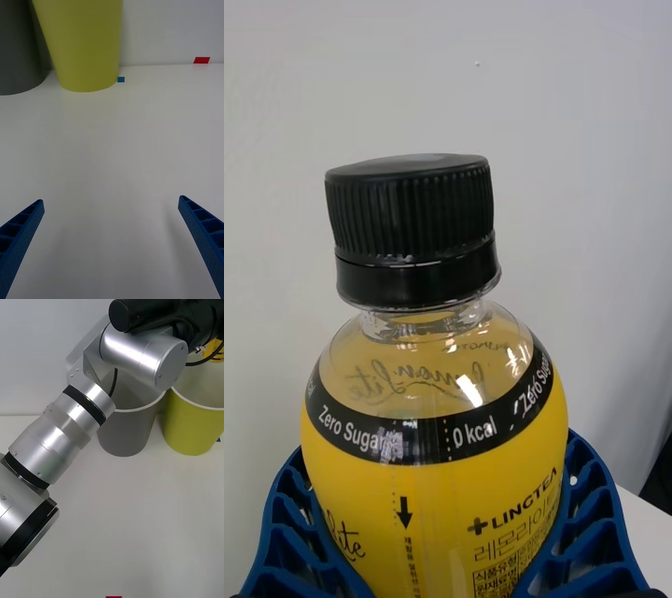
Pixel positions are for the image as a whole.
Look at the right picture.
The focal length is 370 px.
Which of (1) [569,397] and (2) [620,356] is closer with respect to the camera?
(1) [569,397]

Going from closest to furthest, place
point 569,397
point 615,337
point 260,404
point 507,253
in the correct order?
point 260,404
point 507,253
point 569,397
point 615,337

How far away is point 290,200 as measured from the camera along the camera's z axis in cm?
15.0

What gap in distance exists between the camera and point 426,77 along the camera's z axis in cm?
17.8

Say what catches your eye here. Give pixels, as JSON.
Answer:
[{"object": "bottle", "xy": [433, 449]}]

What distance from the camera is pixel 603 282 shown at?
0.423 meters

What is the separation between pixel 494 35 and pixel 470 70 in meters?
0.027

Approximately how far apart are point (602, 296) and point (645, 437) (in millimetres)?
694

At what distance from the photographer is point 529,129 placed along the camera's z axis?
247mm

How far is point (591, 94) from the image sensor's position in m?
0.288

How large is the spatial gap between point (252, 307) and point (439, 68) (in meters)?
0.145

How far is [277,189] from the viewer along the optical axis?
0.476ft

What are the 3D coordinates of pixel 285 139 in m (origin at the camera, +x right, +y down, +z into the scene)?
(-0.063, -0.064, 0.143)

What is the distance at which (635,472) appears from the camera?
0.981 m

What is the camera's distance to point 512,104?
227 mm

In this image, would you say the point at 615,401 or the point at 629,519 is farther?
the point at 615,401

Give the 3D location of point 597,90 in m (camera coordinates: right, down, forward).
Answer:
(0.120, -0.169, 0.291)

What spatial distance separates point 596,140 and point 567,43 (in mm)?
88
